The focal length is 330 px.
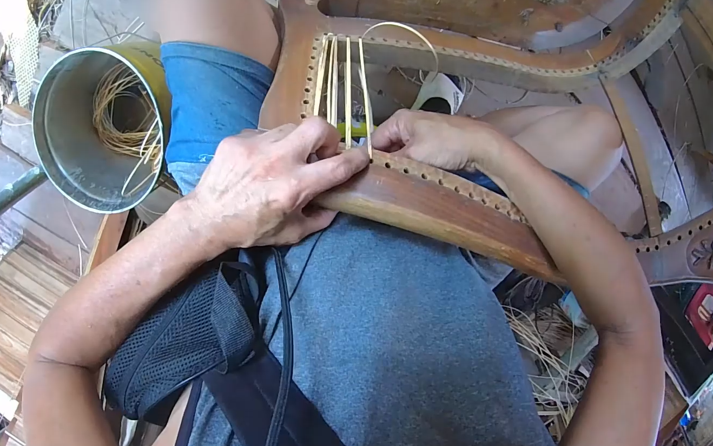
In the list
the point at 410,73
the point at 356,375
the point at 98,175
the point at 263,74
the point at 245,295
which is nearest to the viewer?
the point at 356,375

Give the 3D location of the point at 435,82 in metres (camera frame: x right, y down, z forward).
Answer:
(0.189, -0.316, 0.698)

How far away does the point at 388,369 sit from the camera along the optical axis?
0.219m

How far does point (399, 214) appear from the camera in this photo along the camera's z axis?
0.271m

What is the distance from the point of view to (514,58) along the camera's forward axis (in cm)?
37.9

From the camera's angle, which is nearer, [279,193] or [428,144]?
[279,193]

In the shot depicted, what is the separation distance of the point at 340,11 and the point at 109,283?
431 millimetres

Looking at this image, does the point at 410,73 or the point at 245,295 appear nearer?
the point at 245,295

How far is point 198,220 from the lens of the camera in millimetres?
234

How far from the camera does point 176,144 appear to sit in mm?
340

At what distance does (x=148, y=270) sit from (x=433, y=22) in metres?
0.470

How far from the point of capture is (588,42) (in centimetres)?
37.7

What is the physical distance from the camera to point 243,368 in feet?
0.657

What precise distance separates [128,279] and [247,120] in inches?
7.46

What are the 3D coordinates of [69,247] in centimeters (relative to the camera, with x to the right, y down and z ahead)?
(-101.1, 9.6, 85.4)

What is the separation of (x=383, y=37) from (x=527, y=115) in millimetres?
256

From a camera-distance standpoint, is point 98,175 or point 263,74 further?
point 98,175

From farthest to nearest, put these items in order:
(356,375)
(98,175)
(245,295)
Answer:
(98,175), (245,295), (356,375)

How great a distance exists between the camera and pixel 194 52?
25.2cm

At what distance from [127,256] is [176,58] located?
0.194m

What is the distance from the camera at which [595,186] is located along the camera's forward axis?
1.199 feet

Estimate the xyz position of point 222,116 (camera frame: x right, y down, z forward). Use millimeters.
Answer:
(-129, -105, 295)

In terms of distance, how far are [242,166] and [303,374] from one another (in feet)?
0.495
